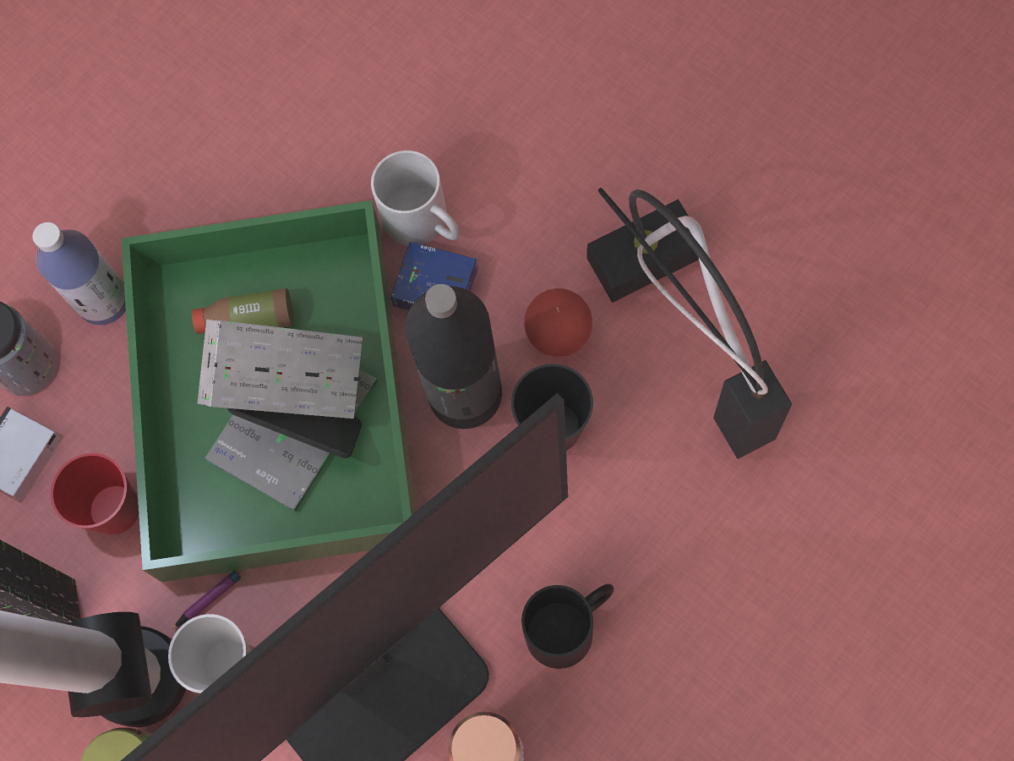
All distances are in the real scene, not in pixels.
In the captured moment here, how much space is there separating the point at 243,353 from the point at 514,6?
614mm

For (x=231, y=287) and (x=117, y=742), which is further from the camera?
(x=231, y=287)

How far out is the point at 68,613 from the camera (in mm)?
1615

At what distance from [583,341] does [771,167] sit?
337mm

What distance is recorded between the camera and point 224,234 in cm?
172.8

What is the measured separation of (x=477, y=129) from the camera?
182.3cm

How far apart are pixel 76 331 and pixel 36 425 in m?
0.132

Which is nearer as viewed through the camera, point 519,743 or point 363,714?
point 519,743

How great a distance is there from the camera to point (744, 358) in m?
1.515

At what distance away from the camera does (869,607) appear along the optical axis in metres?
1.617

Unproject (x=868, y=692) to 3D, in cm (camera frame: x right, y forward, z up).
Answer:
(39.5, 158.9, -34.0)

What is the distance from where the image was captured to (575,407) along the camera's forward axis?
5.526 ft

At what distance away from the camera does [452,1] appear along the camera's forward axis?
1.882 meters

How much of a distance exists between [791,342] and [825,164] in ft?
0.779

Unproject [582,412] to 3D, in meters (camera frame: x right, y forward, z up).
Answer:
(0.086, 1.659, -0.036)

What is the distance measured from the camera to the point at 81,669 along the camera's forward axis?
1.405 metres

